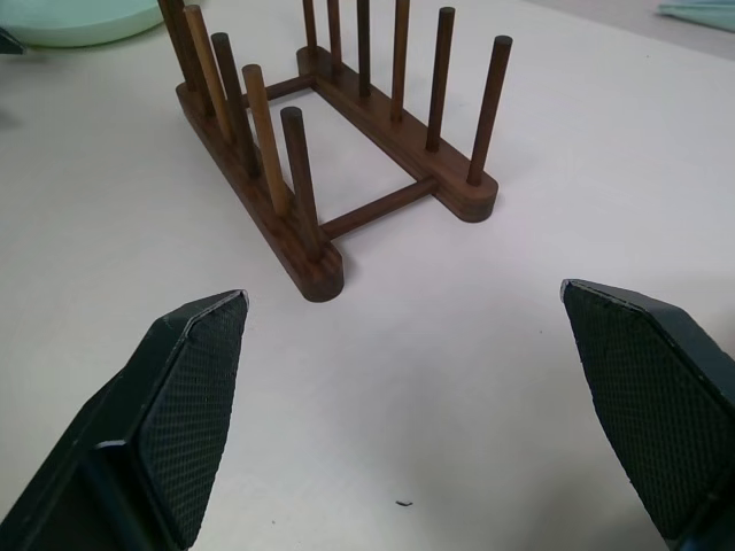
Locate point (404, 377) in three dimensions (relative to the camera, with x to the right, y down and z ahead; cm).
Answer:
(1.9, 4.4, 19.4)

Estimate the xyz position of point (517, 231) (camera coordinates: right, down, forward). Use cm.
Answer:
(8.3, -2.3, 24.1)

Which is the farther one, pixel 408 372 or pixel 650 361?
pixel 408 372

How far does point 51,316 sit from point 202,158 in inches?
5.16

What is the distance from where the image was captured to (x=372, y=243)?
242 mm

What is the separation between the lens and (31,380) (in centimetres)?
19.9

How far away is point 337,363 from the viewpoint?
0.200 meters

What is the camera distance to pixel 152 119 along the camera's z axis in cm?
32.3

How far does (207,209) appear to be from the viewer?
0.266 metres

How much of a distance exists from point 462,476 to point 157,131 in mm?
290

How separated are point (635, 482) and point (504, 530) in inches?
3.77

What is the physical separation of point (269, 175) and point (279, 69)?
19.4 centimetres

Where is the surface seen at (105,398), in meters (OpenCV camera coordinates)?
(-0.035, 0.017, 0.062)

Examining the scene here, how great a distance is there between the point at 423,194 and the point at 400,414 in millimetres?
125

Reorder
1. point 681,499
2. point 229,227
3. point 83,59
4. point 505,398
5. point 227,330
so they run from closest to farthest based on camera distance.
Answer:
point 681,499 → point 227,330 → point 505,398 → point 229,227 → point 83,59

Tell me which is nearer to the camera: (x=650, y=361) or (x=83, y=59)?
(x=650, y=361)

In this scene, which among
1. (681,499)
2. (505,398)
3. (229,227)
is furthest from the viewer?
(229,227)

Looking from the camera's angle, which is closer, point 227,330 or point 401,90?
point 227,330

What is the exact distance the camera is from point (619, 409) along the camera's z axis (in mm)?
81

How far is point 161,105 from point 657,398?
35.9 cm

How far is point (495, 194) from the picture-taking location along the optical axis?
0.781ft

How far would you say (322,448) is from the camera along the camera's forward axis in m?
0.178

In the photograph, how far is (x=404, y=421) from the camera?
7.18 inches
